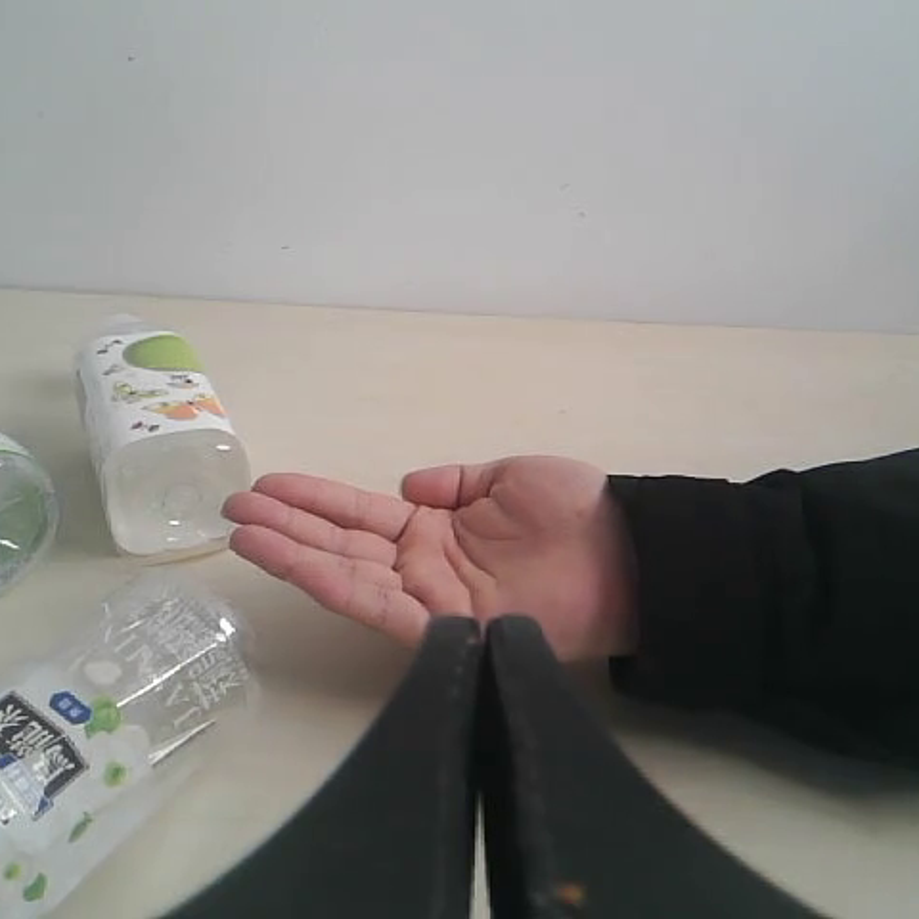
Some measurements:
The approach depth from the fingertips to the blue bottle at x=43, y=768 is about 11.6 centimetres.
The sideways correction needed to align the end effector with the blue bottle at x=43, y=768 is 12.0 centimetres left.
To be aimed dead at the blue bottle at x=43, y=768, I should move in my camera view down.
